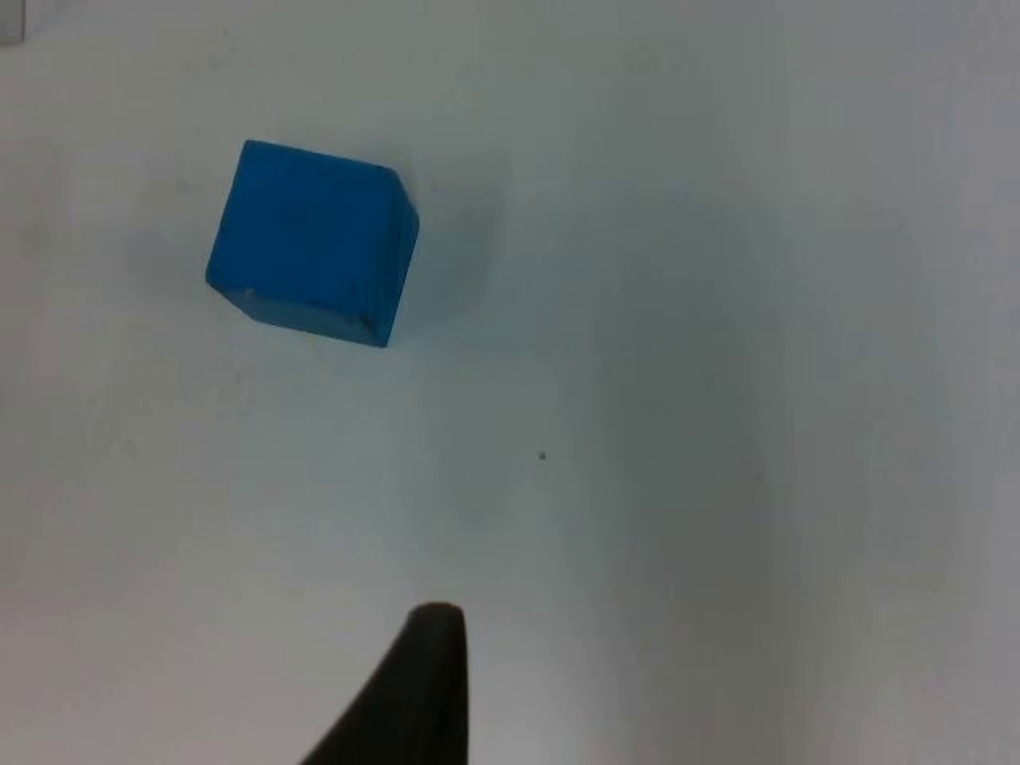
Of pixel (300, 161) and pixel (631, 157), pixel (300, 161) is higher.
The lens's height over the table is 13.2 inches.
